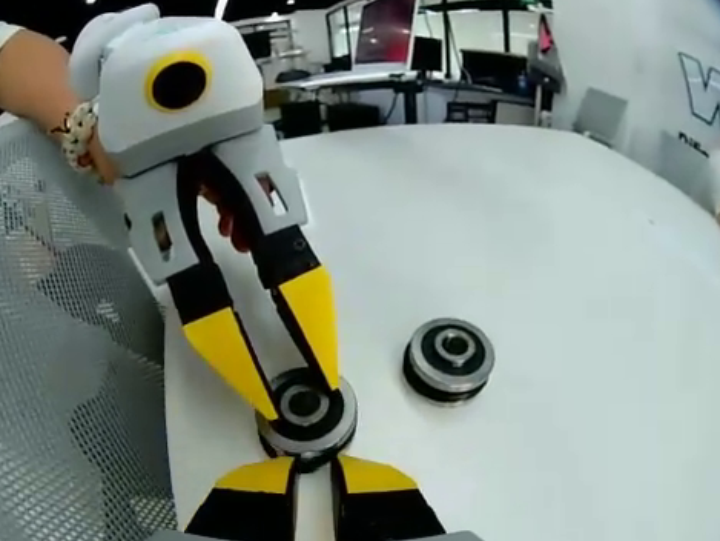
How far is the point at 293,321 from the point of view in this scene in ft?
0.417

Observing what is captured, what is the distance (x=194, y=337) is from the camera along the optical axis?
10.7 cm

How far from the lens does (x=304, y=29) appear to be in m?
4.389

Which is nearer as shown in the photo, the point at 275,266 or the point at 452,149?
the point at 275,266

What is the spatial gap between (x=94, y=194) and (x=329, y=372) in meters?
0.246

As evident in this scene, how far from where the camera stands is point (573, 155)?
55.6cm

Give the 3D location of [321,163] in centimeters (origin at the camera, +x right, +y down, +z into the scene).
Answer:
(-4.9, -14.5, 42.2)

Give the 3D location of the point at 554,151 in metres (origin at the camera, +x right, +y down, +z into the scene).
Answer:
(0.416, -0.254, 0.564)

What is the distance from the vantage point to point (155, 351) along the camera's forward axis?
17.6cm

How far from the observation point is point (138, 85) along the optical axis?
90mm

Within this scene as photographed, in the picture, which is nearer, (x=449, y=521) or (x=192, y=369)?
(x=449, y=521)

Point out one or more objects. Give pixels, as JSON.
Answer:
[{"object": "dark rubber ring", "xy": [309, 434]}]

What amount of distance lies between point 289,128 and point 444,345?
12.608 feet

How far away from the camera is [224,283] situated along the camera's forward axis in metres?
0.122

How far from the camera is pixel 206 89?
0.110m

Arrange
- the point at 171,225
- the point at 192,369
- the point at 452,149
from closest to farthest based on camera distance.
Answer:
the point at 171,225, the point at 192,369, the point at 452,149

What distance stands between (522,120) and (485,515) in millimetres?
2605

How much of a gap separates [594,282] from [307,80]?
0.669 m
